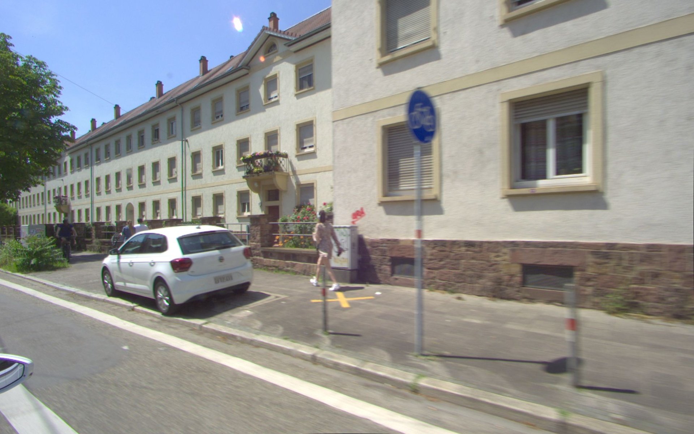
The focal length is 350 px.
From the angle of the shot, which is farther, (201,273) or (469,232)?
(469,232)

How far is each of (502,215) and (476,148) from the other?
130cm

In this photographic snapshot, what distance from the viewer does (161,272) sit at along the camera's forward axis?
6.23m

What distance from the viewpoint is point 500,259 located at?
640cm

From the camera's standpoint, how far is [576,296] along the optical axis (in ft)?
18.5

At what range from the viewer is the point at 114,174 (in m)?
34.6

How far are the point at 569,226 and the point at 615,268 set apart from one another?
852mm

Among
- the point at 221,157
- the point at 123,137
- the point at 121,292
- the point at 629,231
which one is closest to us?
the point at 629,231

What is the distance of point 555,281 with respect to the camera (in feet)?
19.4

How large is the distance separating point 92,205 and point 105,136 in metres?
8.05

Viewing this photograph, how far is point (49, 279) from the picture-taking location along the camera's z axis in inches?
392

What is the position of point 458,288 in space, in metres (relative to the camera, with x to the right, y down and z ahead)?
(2.14, 1.20, 6.86)

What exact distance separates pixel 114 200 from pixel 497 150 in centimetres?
3785

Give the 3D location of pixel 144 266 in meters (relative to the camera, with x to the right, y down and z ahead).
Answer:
(-3.79, 0.77, 6.62)

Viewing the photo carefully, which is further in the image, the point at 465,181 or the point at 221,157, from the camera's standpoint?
the point at 221,157

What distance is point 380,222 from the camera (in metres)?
8.07

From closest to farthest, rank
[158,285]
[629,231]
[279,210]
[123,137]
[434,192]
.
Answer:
1. [629,231]
2. [158,285]
3. [434,192]
4. [279,210]
5. [123,137]

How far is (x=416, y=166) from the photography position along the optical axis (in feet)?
25.1

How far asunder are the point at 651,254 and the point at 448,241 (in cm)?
305

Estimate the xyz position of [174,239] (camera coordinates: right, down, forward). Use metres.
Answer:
(-3.09, 0.28, 6.35)

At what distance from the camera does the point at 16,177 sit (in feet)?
53.8

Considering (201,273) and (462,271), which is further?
(462,271)

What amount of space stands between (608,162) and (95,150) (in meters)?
45.4
